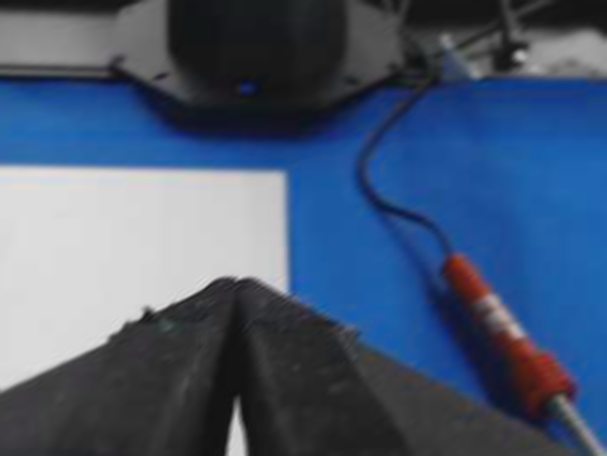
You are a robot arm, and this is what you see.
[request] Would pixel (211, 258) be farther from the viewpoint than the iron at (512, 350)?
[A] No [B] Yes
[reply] B
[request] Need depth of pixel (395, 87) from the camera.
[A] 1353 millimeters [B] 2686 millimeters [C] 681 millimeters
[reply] C
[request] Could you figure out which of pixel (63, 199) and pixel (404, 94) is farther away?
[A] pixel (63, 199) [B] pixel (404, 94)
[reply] B
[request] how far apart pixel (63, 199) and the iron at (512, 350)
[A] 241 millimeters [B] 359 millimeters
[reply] A
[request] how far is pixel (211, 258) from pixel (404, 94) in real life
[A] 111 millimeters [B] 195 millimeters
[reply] B
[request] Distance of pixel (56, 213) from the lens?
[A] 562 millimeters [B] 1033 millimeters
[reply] A
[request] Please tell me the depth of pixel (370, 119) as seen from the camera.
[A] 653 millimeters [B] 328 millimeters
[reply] A
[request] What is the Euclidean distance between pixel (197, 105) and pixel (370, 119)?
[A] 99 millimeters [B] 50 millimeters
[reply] A
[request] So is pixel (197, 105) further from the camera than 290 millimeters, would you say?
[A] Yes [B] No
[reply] A
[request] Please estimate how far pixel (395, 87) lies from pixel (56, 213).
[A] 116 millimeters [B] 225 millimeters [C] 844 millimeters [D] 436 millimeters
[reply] B
